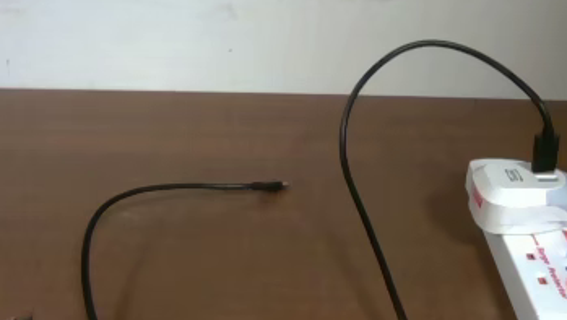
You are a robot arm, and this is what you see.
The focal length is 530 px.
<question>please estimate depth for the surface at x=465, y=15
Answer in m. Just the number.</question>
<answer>0.576</answer>
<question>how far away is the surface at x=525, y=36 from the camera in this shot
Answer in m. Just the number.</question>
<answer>0.583</answer>
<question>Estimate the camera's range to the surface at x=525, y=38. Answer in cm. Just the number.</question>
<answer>58.4</answer>
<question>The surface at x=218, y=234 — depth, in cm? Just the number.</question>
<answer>39.9</answer>
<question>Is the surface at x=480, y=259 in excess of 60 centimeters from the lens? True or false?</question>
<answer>false</answer>
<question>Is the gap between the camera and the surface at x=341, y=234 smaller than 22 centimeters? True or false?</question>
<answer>false</answer>
